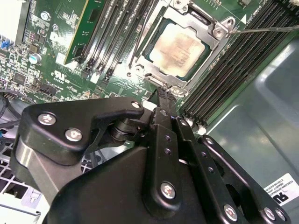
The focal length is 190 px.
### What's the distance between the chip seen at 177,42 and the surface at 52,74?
About 5.3 in, straight-line.

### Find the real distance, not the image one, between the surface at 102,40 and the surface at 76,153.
That's roughly 5.5 in.

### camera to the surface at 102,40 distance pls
7.0 in, roughly.

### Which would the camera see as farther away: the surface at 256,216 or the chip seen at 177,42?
That would be the chip seen at 177,42.

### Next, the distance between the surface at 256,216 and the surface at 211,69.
Roughly 5.8 in in a straight line.

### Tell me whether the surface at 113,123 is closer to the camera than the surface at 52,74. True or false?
True

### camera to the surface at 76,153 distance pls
Roughly 2.6 in from the viewpoint.

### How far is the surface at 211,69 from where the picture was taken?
It's about 7.6 in away.

